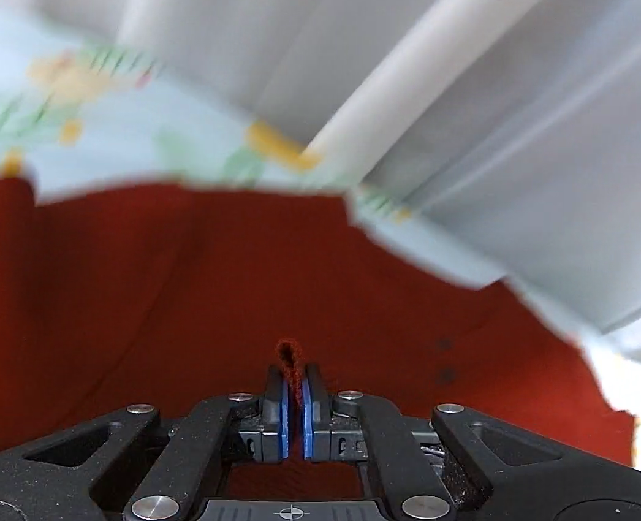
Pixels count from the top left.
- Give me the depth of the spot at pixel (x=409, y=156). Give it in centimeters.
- Estimated at 37.4 centimeters.
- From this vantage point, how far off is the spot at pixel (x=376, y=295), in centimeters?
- That's 27.1 centimeters.
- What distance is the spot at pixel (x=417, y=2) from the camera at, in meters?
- Maybe 0.257 meters.
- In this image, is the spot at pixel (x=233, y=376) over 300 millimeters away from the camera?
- no
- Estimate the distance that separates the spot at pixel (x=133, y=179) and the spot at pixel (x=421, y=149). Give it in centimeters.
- Best guess: 23.4 centimeters.
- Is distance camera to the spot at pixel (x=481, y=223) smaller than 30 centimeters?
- no
